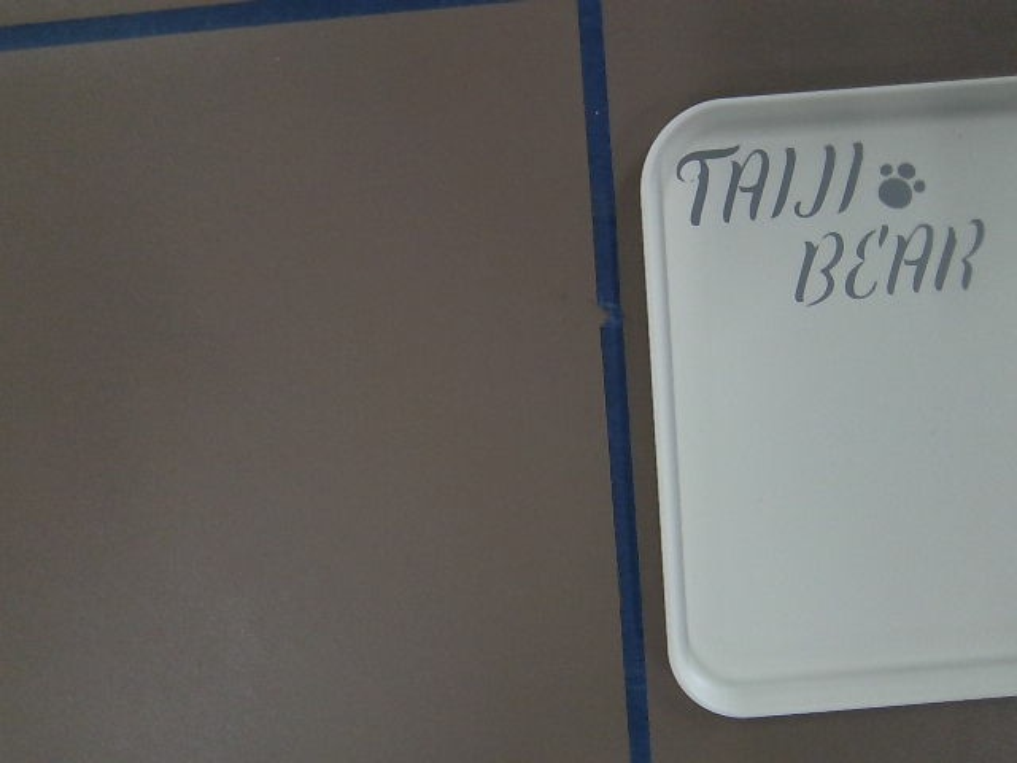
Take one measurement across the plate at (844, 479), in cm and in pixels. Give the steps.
Physical size ≈ 27.2 cm
Edges: (825, 92), (862, 708)
Size in pixels = √((862 - 825)² + (708 - 92)²) = 617 px
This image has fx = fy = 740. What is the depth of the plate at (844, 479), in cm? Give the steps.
Distance = focal length · physical size / size in pixels = 740 · 27.2 / 617 = 32.6 cm
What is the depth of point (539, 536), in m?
0.333
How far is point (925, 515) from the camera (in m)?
0.329
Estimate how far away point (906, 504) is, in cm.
32.8
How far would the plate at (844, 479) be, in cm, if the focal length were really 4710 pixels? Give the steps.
Distance = focal length · physical size / size in pixels = 4710 · 27.2 / 617 = 207.6 cm
